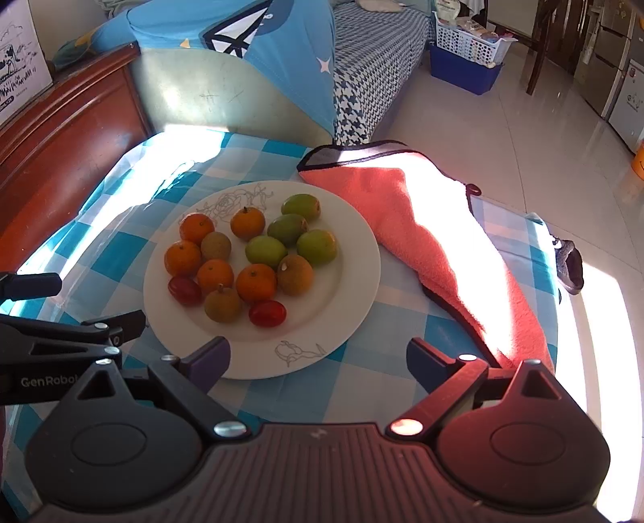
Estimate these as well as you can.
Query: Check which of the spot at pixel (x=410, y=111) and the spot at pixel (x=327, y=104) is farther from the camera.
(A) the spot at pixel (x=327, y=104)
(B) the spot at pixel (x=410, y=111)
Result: B
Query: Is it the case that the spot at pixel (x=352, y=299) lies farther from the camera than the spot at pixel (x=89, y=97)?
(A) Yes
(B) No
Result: B
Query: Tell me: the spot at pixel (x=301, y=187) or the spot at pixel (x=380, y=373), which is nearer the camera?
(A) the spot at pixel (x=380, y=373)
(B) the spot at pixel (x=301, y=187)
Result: A
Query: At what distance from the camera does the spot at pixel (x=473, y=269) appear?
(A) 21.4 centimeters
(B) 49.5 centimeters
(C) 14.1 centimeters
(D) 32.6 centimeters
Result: A
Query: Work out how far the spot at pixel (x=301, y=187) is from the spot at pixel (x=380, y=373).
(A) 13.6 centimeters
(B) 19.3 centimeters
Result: B
